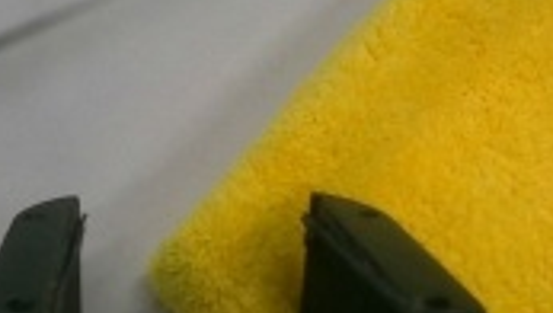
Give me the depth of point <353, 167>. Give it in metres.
Roughly 0.107 metres from the viewpoint.
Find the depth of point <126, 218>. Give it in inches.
4.8 inches or so.
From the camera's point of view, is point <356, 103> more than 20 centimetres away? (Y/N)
N
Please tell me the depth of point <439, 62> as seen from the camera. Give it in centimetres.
Point <439, 62> sits about 13.0 centimetres away.
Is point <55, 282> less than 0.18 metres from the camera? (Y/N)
Y
